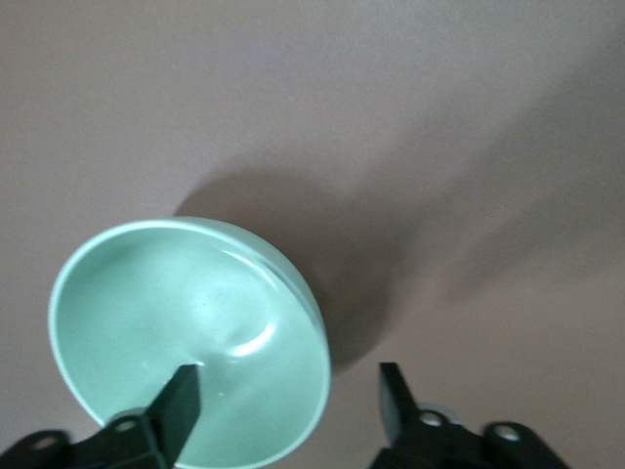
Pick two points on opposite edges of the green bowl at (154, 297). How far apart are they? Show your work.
True size ≈ 12.5 cm
Opposite edges: (52, 342), (326, 342)
Size in pixels = 326 - 52 = 274 px
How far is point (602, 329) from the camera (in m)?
0.189
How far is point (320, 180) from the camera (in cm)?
18.8
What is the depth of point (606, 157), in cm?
16.7
